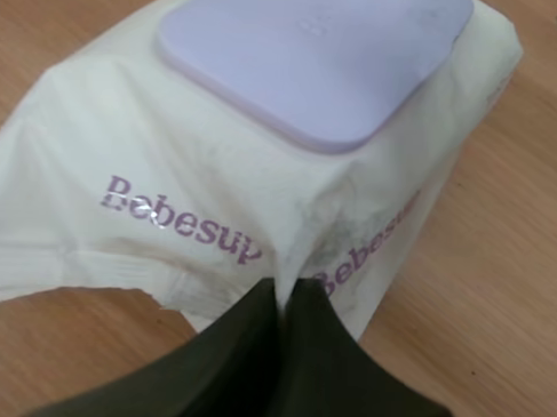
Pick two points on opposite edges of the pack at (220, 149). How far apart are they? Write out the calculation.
Actual size ≈ 13.4 cm
Opposite edges: (66, 60), (405, 256)
Size in pixels = √((405 − 66)² + (256 − 60)²) = 392 px
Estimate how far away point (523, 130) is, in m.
0.271
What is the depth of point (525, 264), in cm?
21.8
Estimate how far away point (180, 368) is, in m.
0.072
